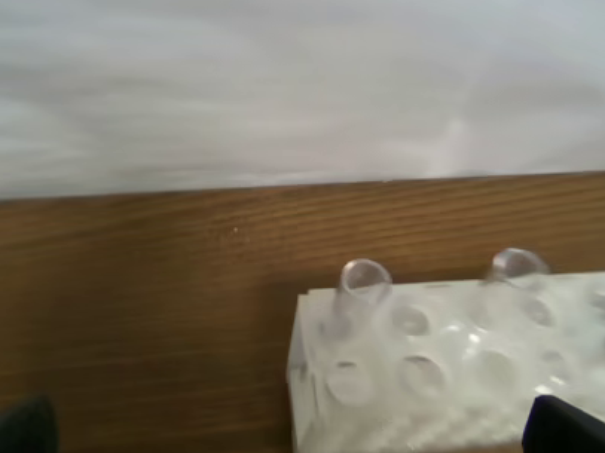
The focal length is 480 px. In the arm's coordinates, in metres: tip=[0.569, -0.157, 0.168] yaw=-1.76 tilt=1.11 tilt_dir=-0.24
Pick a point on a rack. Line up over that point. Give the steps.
Rack: at (506, 369)
Where the gripper would land: below the picture
Gap right in the picture ≈ 0.093 m
Gap up in the picture ≈ 0.052 m
Picture right, in the arm's axes = (cos(yaw), sin(yaw)) = (cos(-1.76), sin(-1.76)) = (-0.188, -0.982)
Picture up, in the arm's axes = (-sin(yaw), cos(yaw)) = (0.982, -0.188)
Move = gap right × picture right + gap up × picture up = 0.093 × (-0.188, -0.982) + 0.052 × (0.982, -0.188) = (0.034, -0.101) m
Goal = tip + move = (0.569, -0.157) + (0.034, -0.101) = (0.603, -0.258) m
Length of the move = √(0.034² + (-0.101)²) = 0.107 m
Lined up before moving (within 0.02 m)? 0.107 ≥ 0.02, so no
